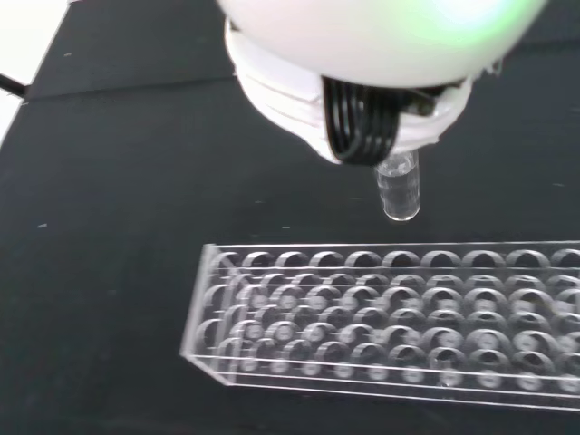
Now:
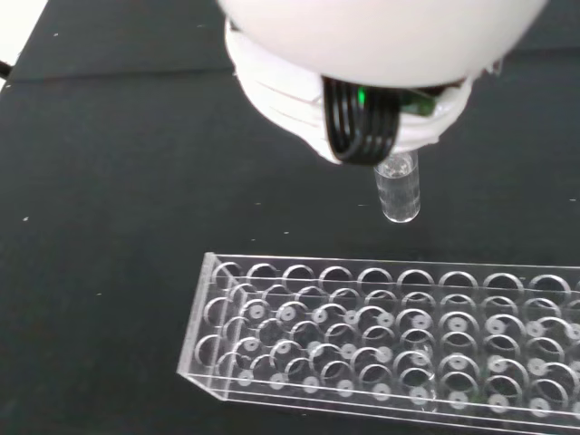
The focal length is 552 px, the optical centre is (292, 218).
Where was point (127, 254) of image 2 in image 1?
[136, 252]
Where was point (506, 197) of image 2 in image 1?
[492, 182]
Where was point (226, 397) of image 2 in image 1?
[232, 381]
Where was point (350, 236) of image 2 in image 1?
[345, 226]
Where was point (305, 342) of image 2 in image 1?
[304, 324]
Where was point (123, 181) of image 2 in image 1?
[132, 185]
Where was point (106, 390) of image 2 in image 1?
[118, 378]
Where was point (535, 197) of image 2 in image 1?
[520, 181]
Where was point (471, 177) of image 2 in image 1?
[459, 165]
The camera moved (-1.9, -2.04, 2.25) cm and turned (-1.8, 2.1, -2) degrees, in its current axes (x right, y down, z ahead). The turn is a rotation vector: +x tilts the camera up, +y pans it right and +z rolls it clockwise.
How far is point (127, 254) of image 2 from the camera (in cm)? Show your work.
In image 1: (136, 252)
Lens distortion: small
Without the rotation = (136, 252) rotated by (1.8, -2.1, 2) degrees = (113, 229)
Disparity in y = 229 − 254 = -25 px
Pixels from centre = 229 − 218 = 11 px
Depth = (focal length × move down − pixels from centre × move ahead) / disparity = (552 × (-2.04) − 11 × 2.25) / (-25) = (-1126.08 − 24.75) / (-25) = -1150.83 / (-25) = 46.0 cm
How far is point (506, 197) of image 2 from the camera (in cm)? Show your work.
In image 1: (492, 182)
Lens distortion: small
Without the rotation = (492, 182) rotated by (1.8, -2.1, 2) degrees = (471, 172)
Disparity in x = 471 − 506 = -35 px
Pixels from centre = 471 − 292 = 179 px
Depth = (focal length × move right − pixels from centre × move ahead) / disparity = (552 × (-1.9) − 179 × 2.25) / (-35) = (-1048.8 − 402.75) / (-35) = -1451.55 / (-35) = 41.5 cm
